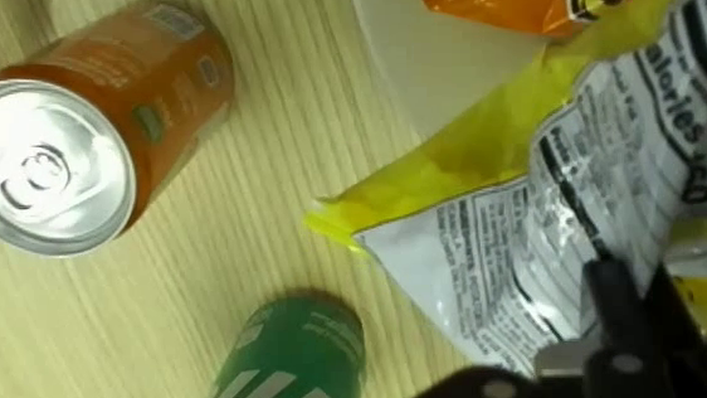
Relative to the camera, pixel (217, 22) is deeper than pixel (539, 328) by 18 centimeters.
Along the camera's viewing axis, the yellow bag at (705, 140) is 15 centimeters out.
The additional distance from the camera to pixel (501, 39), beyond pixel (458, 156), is 12 centimeters.
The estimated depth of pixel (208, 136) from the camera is 34 centimeters.
